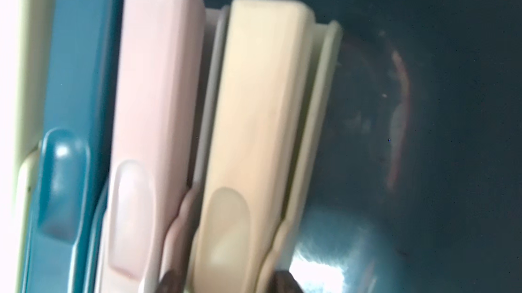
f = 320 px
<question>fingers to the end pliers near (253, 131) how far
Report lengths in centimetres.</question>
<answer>4.6 centimetres</answer>
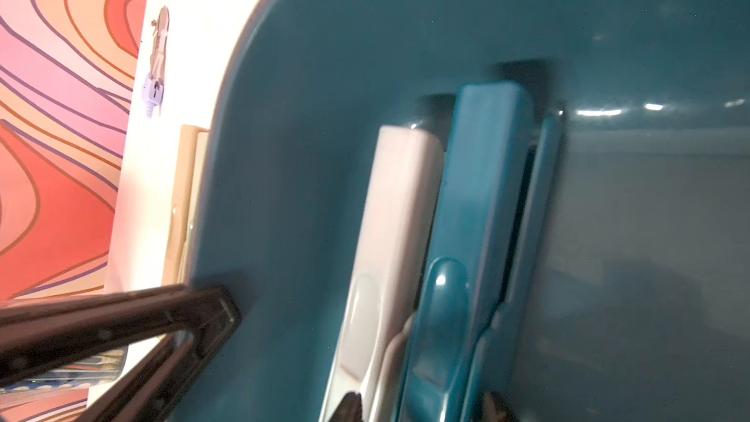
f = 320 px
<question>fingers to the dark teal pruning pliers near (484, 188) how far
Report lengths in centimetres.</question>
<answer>6.4 centimetres</answer>
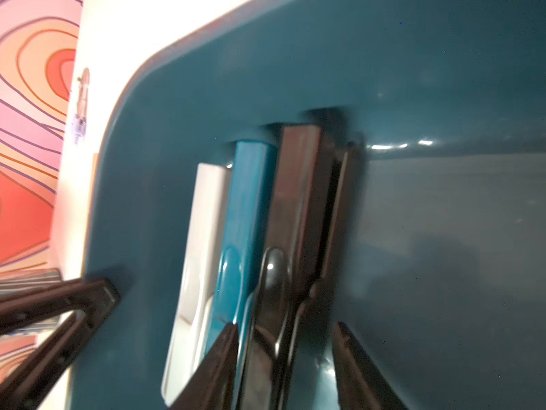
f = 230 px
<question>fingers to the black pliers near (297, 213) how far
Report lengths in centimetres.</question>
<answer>4.8 centimetres</answer>
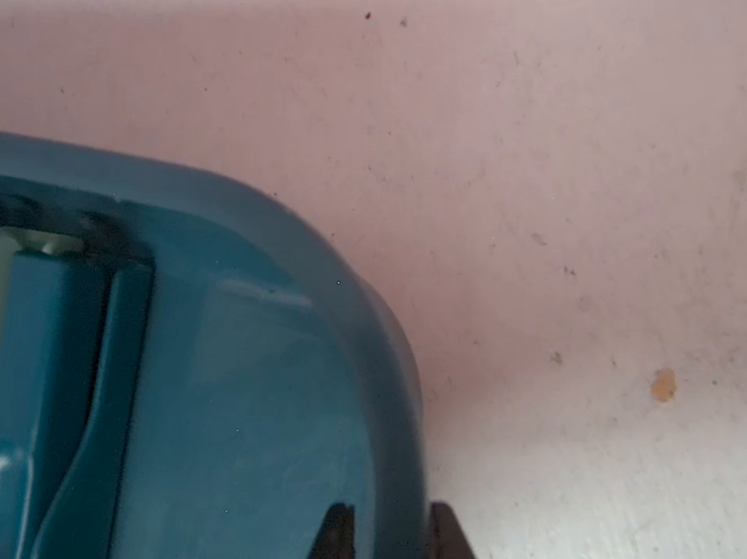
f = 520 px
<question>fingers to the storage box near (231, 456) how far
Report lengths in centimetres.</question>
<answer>8.4 centimetres</answer>
